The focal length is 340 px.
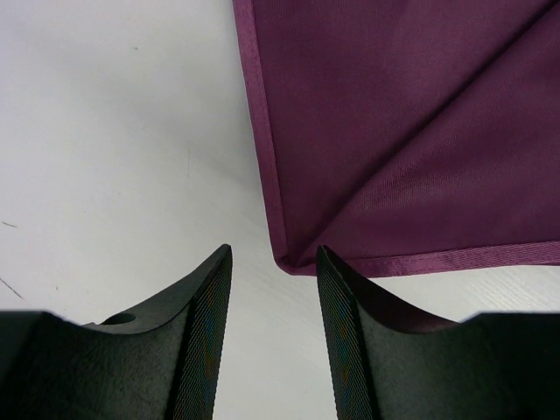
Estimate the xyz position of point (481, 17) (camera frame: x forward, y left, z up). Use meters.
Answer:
(0.121, -0.072, 0.069)

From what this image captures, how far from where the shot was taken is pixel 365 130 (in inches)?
5.77

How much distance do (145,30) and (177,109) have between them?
3.6 centimetres

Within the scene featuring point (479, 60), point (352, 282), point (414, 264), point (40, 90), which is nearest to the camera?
point (352, 282)

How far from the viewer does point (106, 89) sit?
170 mm

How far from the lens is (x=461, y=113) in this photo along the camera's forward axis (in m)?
0.133

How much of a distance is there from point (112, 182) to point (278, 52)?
120mm

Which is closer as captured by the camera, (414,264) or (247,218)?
(414,264)

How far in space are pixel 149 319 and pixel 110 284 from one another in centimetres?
18.9

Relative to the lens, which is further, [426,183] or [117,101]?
[117,101]

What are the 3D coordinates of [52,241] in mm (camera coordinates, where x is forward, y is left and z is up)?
(229, 154, -20)

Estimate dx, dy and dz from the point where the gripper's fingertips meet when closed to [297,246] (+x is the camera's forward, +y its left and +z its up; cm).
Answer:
(2.0, -1.2, 0.1)

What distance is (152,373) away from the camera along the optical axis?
0.055 m

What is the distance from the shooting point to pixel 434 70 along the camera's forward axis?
13.2 cm

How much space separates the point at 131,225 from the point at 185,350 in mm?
153

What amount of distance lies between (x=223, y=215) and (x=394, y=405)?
0.467 ft

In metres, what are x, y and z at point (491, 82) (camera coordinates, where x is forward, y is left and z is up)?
(0.128, -0.079, 0.049)

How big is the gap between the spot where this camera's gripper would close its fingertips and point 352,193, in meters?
0.045

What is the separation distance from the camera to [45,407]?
0.035m

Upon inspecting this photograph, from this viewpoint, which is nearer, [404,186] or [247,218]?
[404,186]

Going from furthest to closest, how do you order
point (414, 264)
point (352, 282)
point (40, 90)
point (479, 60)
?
point (40, 90) > point (414, 264) > point (479, 60) > point (352, 282)

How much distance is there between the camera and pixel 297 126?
0.500 feet

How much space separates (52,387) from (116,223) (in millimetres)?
189

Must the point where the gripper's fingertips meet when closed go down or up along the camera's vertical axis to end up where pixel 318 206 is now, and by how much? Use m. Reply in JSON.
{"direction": "up", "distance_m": 0.021}

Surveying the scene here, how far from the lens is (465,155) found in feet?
0.449

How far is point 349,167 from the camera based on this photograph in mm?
154

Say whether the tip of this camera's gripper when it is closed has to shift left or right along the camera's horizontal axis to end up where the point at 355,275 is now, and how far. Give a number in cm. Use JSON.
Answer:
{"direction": "right", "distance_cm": 2.7}
